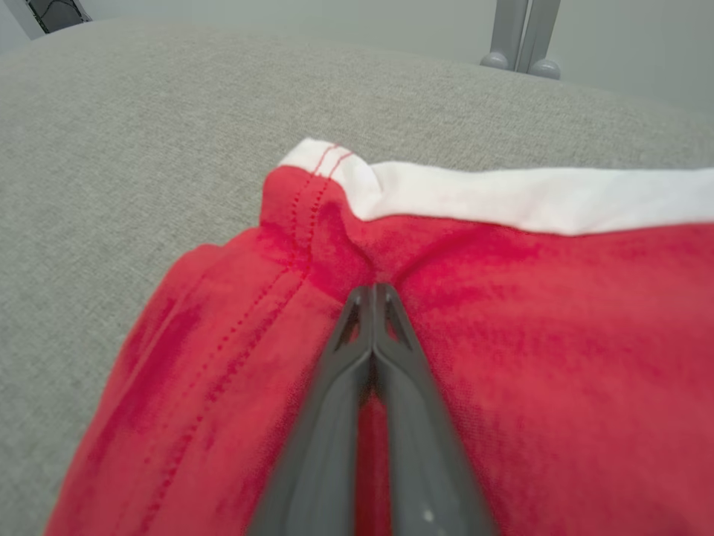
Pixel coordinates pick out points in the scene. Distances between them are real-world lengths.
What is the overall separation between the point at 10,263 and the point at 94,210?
0.124 feet

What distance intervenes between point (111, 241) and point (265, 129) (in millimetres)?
87

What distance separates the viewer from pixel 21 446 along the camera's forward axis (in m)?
0.102

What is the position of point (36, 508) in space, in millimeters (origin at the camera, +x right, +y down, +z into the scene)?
(-84, 63, 93)

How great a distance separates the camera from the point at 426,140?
6.56 inches

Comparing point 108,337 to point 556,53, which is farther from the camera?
point 556,53

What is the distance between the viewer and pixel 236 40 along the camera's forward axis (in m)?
0.272

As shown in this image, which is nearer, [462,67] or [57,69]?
[462,67]

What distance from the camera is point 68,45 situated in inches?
12.15

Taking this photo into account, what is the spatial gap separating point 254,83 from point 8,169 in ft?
0.461

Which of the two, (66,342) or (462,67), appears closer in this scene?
(66,342)

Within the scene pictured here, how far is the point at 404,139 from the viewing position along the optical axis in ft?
0.552

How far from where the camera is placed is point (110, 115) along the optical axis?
21.1 centimetres

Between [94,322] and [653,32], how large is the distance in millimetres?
570

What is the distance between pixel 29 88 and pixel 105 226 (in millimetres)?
203

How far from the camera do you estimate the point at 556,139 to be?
164 mm

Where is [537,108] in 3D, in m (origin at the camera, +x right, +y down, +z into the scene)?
(0.092, -0.081, 0.185)

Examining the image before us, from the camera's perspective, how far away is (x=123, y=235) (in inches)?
5.80

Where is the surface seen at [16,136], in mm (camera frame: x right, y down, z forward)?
(-202, -78, 211)

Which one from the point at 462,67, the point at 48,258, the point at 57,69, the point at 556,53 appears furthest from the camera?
the point at 556,53

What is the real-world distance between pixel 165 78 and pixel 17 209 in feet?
0.402

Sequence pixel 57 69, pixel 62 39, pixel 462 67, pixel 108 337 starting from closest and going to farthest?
pixel 108 337, pixel 462 67, pixel 57 69, pixel 62 39

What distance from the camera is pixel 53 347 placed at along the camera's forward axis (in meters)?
0.120
